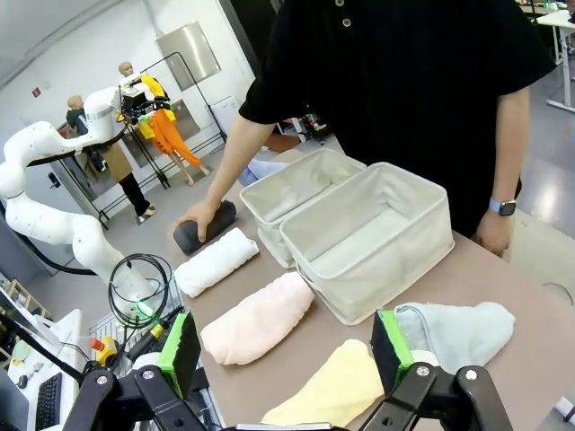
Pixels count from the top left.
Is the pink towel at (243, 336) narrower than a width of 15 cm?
yes
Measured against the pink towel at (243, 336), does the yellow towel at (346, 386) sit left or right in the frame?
right
